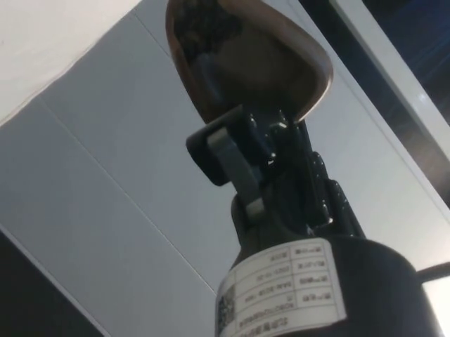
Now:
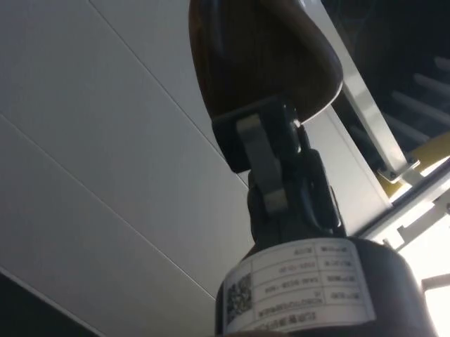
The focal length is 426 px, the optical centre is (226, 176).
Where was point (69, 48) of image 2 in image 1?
[179, 132]
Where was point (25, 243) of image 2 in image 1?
[126, 307]
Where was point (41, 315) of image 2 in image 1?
out of view
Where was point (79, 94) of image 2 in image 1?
[184, 171]
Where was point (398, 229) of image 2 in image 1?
out of view
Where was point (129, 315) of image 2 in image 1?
out of view
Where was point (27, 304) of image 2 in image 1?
out of view
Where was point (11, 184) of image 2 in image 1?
[121, 249]
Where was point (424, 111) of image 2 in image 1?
out of view
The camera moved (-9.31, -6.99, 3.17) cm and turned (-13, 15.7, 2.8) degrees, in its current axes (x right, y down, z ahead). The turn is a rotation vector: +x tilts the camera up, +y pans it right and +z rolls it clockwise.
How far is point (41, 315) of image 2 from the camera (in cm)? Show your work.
Match in image 1: out of view, so can't triangulate
Estimated depth ≈ 153.6 cm
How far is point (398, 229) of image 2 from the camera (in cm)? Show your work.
Match in image 1: out of view, so can't triangulate
Estimated depth ≈ 173.5 cm
